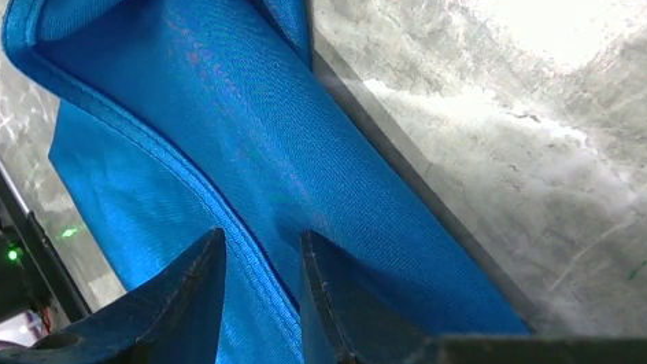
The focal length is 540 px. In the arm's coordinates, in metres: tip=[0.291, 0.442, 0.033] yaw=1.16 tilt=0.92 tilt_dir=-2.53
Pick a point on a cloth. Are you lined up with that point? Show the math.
Cloth: at (156, 10)
Spot straight below the gripper: (279, 236)
Gap right in the picture ≈ -0.036 m
Gap up in the picture ≈ 0.060 m
Picture right, in the arm's axes = (cos(yaw), sin(yaw)) = (cos(1.16), sin(1.16)) = (0.399, 0.917)
Picture up, in the arm's axes = (-sin(yaw), cos(yaw)) = (-0.917, 0.399)
Move = gap right × picture right + gap up × picture up = -0.036 × (0.399, 0.917) + 0.060 × (-0.917, 0.399) = (-0.069, -0.009) m
Goal = tip + move = (0.291, 0.442) + (-0.069, -0.009) = (0.222, 0.433) m
Distance to move = √((-0.069)² + (-0.009)²) = 0.070 m
Lined up (within 0.02 m)? 0.070 ≥ 0.02, so no
